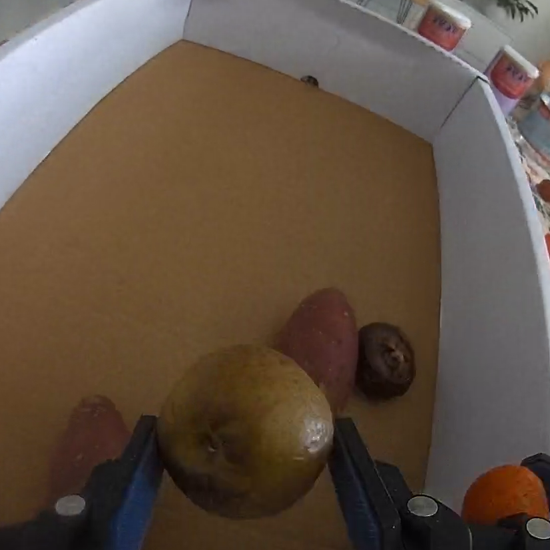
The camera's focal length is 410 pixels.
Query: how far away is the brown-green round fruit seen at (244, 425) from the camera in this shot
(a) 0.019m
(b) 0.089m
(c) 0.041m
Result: (b) 0.089m
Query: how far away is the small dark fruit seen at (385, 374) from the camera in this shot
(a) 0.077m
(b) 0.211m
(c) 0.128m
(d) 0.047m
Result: (b) 0.211m
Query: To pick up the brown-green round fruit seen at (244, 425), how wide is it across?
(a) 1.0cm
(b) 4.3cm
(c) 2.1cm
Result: (b) 4.3cm
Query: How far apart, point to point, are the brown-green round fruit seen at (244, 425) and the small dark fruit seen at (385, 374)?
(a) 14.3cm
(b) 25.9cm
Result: (a) 14.3cm
